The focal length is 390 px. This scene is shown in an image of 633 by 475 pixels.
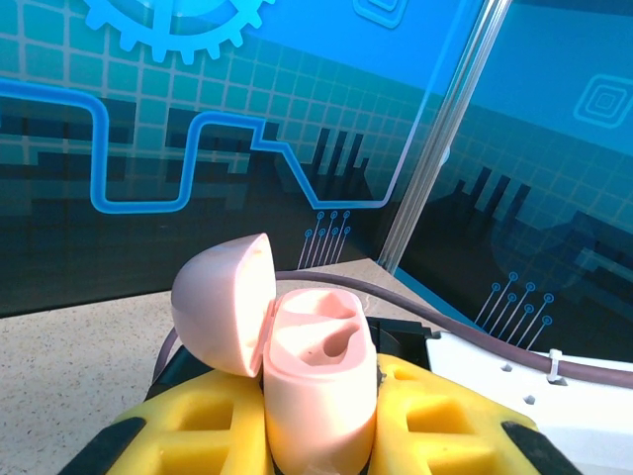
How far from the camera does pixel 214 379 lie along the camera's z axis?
2.93 inches

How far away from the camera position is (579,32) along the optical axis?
65.7 cm

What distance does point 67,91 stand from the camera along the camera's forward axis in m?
0.42

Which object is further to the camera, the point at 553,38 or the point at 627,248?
the point at 553,38

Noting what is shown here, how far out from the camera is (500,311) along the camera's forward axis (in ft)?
2.60

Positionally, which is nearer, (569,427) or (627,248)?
(569,427)

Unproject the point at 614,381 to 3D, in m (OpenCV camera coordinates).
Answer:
(0.141, 0.068, 0.180)

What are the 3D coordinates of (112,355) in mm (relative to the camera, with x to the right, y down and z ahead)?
(-259, 151, 485)

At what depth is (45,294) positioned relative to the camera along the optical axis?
0.51 meters

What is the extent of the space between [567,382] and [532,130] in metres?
0.67

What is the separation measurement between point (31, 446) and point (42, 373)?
92mm

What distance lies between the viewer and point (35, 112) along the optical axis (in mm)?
412

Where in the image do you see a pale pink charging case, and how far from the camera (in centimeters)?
(319, 367), 6.3 centimeters

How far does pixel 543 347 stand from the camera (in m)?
0.73

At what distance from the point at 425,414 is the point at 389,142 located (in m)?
0.77

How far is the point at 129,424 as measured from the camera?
0.06m

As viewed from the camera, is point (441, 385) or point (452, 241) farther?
point (452, 241)

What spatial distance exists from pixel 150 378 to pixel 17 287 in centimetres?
20.9
